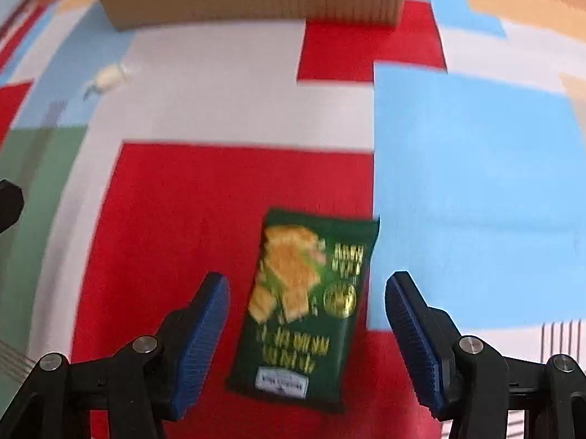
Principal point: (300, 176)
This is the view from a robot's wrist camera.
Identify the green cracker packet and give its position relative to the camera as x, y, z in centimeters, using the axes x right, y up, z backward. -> (0.0, -4.5, -14.0)
